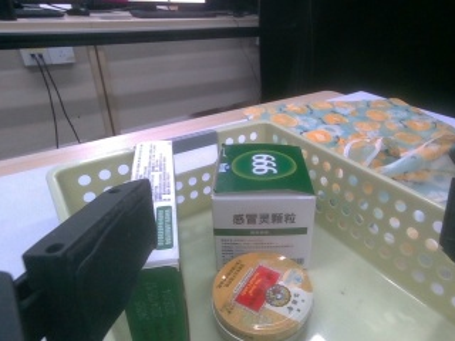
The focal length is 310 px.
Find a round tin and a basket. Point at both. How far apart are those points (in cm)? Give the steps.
Round tin: at (262, 284), depth ≈ 21.8 cm
Basket: at (395, 294), depth ≈ 24.4 cm
Difference across the image ≈ 10.7 cm
Depth difference = 24.4 - 21.8 = 2.6 cm
Straight-line distance = √(difference across the image² + depth difference²) = √(10.7² + 2.6²) = 11.0 cm
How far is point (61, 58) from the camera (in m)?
1.215
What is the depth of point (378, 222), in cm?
25.2
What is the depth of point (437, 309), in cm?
22.9
